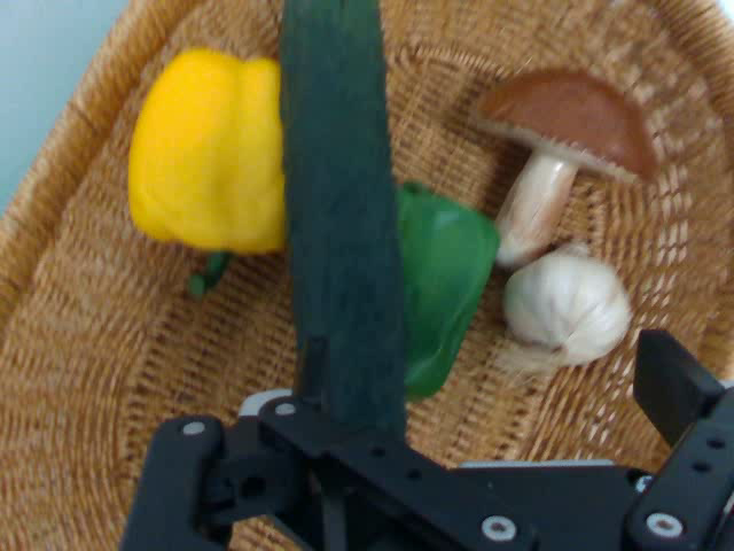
(1) Along the viewing direction, how far away is the point at (613, 493)?
Solution: Around 111 mm
(2) Check whether the distance from the camera to the point at (82, 53) is below 620 mm.
Solution: Yes
(3) What's the length of the vector from the point at (195, 130) to the point at (82, 53)?
Solution: Around 103 mm
(4) What is the distance between the camera and the point at (195, 130)?
Solution: Around 251 mm
